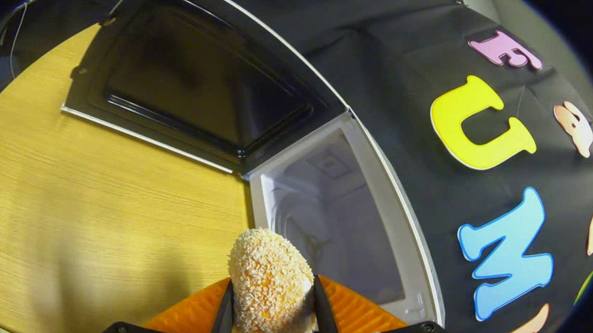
How far away from the viewer does the food near (270, 292) sit?
[A] 4.2 inches [B] 2.2 inches [C] 1.2 inches
Answer:
[A]
How far away from the viewer does the surface at (230, 163) sit?
[A] 14.8 inches [B] 52.8 inches [C] 27.9 inches [D] 7.8 inches
Answer:
[A]
How far away from the viewer does the surface at (251, 40) sit?
[A] 1.7 inches [B] 3.7 inches [C] 7.9 inches [D] 0.8 inches
Answer:
[C]
